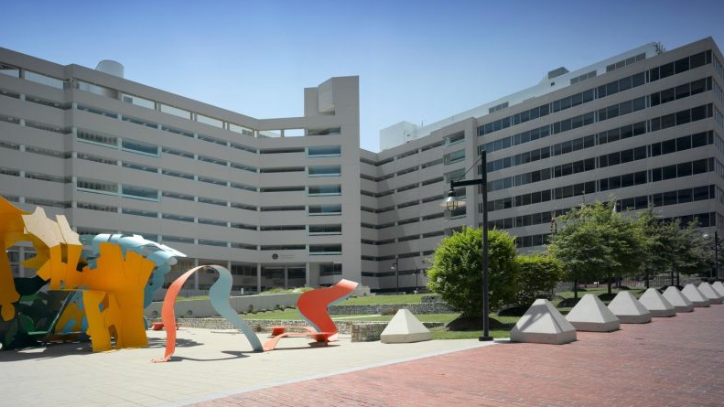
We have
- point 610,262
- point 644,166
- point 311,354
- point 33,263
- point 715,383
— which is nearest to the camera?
point 715,383

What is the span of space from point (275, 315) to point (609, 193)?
42.2 meters

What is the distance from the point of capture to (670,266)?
40571mm

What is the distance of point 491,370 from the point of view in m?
11.6

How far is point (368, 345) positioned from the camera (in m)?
18.8

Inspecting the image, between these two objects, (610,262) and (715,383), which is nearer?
(715,383)

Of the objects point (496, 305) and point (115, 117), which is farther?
point (115, 117)

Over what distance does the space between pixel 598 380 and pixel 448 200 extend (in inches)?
314

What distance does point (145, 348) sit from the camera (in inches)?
830

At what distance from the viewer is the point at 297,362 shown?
1455 cm

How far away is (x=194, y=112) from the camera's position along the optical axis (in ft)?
252

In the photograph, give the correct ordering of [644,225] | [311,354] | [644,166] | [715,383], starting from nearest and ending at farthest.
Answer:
[715,383]
[311,354]
[644,225]
[644,166]

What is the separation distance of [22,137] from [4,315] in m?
48.1

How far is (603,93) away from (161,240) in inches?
2244

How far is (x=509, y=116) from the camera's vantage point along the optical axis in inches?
3074

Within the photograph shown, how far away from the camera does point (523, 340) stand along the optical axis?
16.4m

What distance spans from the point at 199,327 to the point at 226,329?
163 inches

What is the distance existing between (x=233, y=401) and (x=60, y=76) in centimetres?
6696

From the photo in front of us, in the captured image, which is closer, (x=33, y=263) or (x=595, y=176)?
(x=33, y=263)

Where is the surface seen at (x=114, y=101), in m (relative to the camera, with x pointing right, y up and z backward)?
(-30.24, 12.43, -67.81)

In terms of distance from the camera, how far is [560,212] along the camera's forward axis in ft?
233

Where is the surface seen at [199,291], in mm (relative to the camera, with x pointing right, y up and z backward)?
(-20851, -11238, -71365)

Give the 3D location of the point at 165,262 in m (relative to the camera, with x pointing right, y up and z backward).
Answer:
(-8.68, -2.58, -24.57)
